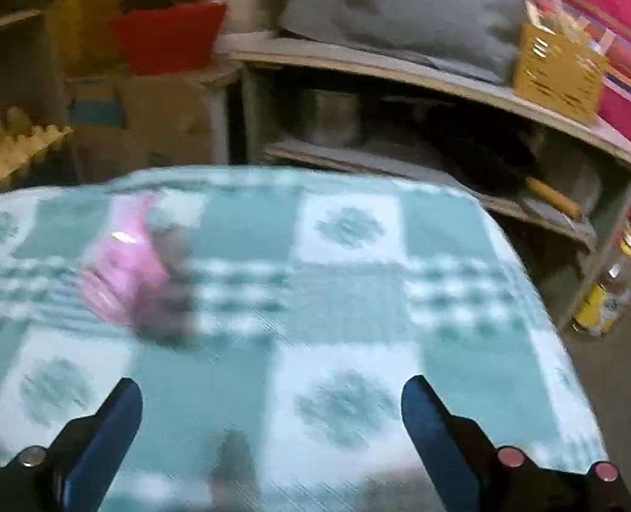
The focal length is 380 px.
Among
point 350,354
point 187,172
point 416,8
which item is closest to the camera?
point 350,354

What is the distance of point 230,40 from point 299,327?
2.381ft

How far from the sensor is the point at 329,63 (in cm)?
54.5

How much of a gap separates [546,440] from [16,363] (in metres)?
0.308

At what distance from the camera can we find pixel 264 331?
21.0 cm

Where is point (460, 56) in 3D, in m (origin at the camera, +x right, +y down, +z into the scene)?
(0.265, -0.351, 0.564)

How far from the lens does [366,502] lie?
0.138 meters

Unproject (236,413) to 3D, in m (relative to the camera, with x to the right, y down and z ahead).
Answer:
(-0.037, 0.077, 0.168)

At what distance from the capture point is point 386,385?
0.615ft

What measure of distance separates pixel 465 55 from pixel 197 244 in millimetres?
576

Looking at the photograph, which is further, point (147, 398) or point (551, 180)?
point (551, 180)

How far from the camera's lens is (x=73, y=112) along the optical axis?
596 mm

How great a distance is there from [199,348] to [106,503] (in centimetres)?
9.9

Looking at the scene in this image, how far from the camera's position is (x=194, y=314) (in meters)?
0.215

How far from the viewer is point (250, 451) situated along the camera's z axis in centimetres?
15.4

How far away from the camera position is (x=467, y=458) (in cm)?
7.3

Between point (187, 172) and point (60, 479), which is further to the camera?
point (187, 172)

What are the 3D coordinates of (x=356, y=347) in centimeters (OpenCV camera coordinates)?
(2.4, 5.1, 20.5)

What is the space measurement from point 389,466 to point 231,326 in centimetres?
11.7

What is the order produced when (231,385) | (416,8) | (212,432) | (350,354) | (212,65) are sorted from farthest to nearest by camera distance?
1. (212,65)
2. (416,8)
3. (350,354)
4. (231,385)
5. (212,432)

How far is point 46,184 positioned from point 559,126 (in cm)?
91.1

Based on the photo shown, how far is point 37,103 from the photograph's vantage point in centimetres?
57.0
